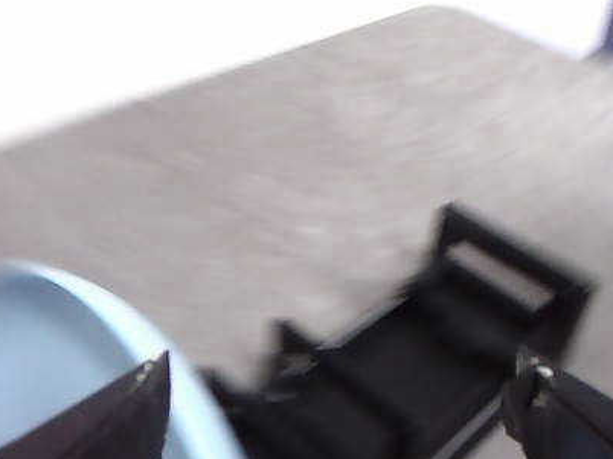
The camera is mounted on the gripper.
**Along the approach axis only, how far from the fingertips to the blue plate near (16, 378), in centimeters?**
Approximately 15.0 cm.

**up or down in the picture so the gripper points at the blue plate near (16, 378)**
Camera frame says down.

**Which way to the blue plate near (16, 378) from the tool tip, left or right?**
Left.

